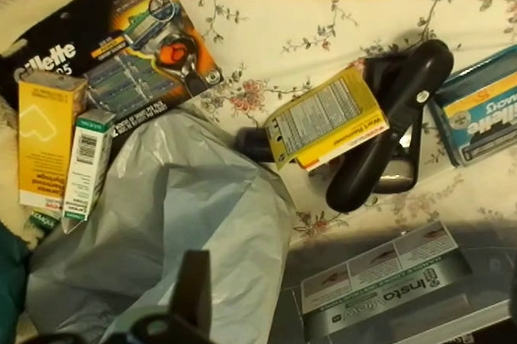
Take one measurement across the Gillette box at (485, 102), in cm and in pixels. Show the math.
Physical size ≈ 9.0 cm
Opposite edges: (469, 67), (505, 146)
Size in the image = √((505 - 469)² + (146 - 67)²) = 87 px
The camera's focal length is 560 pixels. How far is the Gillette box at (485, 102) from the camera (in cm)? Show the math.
Distance = focal length × physical size / size in the image = 560 × 9.0 / 87 = 57.9 cm
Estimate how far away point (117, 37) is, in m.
0.53
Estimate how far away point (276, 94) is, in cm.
58.4
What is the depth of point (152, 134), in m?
0.56
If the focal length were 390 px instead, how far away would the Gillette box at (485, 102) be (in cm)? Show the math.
Distance = focal length × physical size / size in the image = 390 × 9.0 / 87 = 40.3 cm
